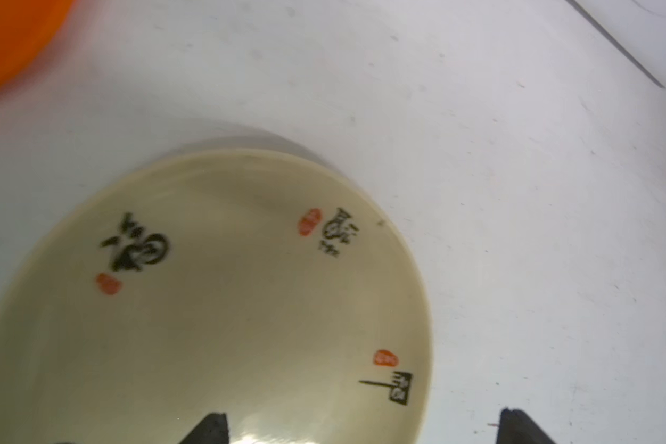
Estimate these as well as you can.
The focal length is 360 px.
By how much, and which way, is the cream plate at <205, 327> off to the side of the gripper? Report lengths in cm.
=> 6.1 cm left
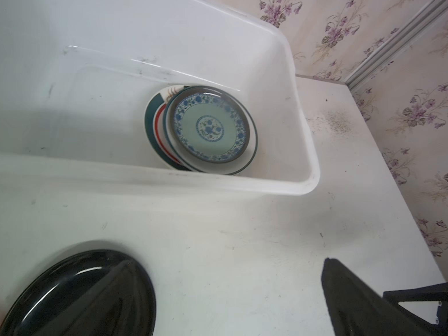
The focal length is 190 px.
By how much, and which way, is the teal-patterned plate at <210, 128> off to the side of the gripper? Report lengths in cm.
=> 4.0 cm left
